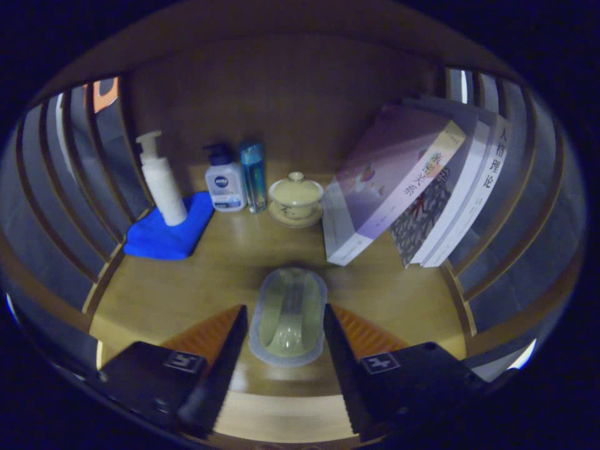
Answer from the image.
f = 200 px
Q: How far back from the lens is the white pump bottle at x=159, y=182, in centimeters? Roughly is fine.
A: 24 cm
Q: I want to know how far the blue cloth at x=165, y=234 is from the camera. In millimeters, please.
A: 263 mm
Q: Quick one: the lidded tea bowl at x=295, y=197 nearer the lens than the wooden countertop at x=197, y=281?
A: no
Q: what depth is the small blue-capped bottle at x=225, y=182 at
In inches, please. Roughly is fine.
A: 12 in
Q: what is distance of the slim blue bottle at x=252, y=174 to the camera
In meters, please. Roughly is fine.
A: 0.29 m
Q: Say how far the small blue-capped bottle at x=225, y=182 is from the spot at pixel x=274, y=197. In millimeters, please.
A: 87 mm
